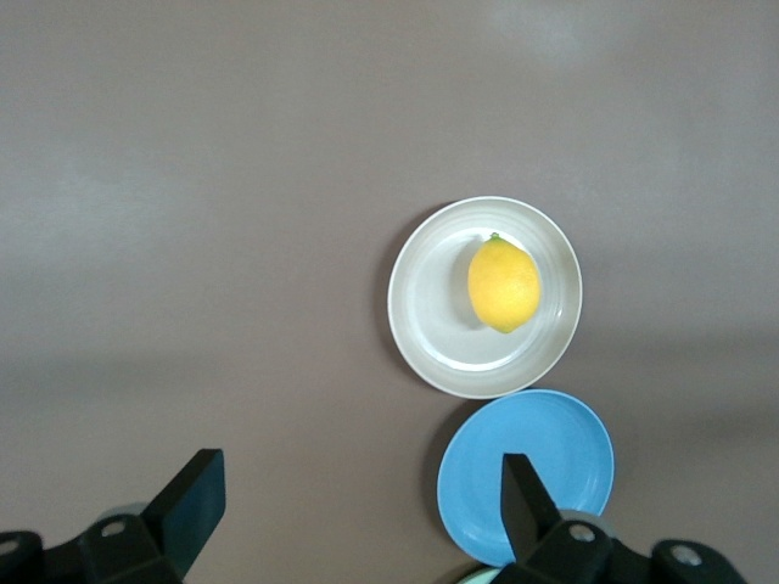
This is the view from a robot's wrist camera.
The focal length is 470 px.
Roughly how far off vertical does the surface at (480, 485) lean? 86 degrees
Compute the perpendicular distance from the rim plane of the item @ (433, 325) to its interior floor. 0.6 inches
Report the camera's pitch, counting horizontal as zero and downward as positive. 78 degrees
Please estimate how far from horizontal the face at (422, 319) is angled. 8 degrees
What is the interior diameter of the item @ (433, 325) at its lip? 7.4 inches
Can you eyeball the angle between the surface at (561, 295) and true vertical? 62 degrees
